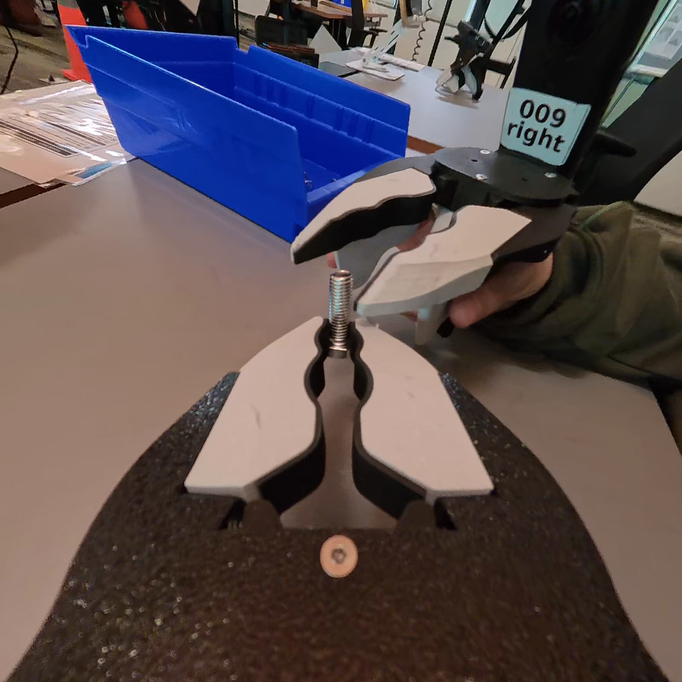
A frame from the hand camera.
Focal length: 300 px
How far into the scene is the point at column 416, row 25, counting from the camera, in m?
It's about 0.907 m away.

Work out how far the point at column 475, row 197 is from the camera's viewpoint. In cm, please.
Looks like 16.1 cm.

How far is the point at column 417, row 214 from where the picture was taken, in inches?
Maybe 6.3 in.

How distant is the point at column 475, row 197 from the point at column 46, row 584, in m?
Around 0.259 m.

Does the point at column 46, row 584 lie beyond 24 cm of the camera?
No

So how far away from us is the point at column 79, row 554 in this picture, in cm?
5.2 cm or so.

